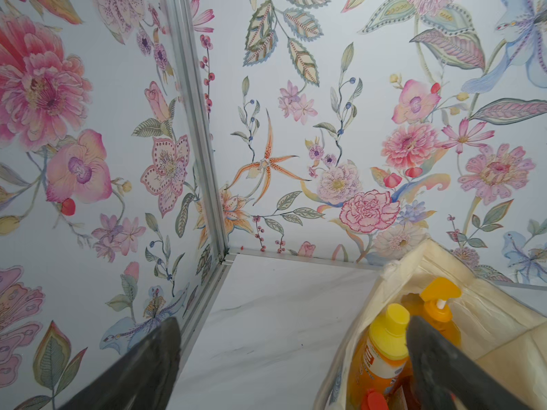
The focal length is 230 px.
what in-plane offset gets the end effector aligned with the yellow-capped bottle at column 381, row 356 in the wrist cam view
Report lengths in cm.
11.3 cm to the right; 22.0 cm down.
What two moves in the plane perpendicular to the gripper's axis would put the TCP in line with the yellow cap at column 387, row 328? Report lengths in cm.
11.9 cm to the right; 18.2 cm down.
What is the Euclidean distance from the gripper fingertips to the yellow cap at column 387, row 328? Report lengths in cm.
25.4 cm.
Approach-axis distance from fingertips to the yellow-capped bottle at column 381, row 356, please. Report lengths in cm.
12.0 cm.
